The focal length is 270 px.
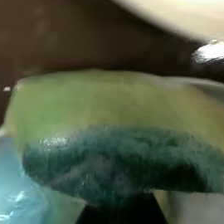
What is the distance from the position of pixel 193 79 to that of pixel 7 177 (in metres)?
0.08

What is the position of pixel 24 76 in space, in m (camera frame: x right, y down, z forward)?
(-0.030, -0.012, 0.093)

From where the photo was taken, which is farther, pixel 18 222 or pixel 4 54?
pixel 18 222

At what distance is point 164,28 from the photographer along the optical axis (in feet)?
0.34

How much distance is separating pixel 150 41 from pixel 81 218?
6.7 cm

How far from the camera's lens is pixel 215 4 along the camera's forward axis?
0.10 meters

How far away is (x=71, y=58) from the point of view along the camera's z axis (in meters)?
0.10

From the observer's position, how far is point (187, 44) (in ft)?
0.35

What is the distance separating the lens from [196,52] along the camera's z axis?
0.359 feet

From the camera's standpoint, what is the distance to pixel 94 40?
96 millimetres

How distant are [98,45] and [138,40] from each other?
0.02 metres

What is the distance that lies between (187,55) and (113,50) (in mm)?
32

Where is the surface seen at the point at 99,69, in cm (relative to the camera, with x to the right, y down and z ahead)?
(-0.4, -1.6, 10.0)

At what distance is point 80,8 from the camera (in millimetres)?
91

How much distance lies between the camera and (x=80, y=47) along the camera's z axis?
95 mm

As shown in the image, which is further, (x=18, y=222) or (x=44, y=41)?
(x=18, y=222)
